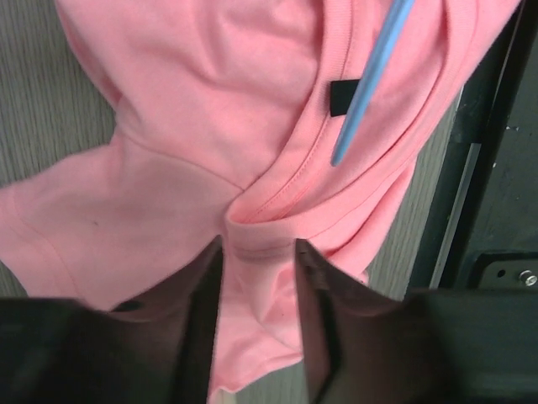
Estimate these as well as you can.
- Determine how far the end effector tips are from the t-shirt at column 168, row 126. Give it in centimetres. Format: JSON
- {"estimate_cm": 6.5}
